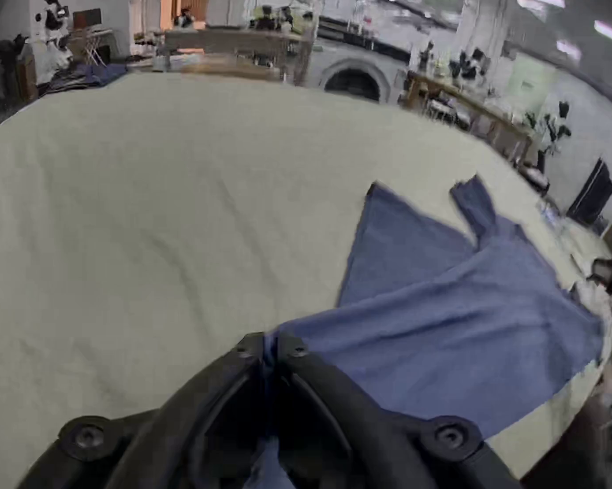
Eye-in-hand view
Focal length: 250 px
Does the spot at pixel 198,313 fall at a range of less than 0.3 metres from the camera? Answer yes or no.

Yes

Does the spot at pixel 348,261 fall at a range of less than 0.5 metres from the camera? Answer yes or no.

Yes

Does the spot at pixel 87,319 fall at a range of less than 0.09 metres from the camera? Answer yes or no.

No

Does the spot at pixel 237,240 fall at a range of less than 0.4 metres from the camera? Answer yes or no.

Yes

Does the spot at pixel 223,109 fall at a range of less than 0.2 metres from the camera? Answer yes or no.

No

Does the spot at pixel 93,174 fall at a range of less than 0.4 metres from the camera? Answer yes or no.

Yes

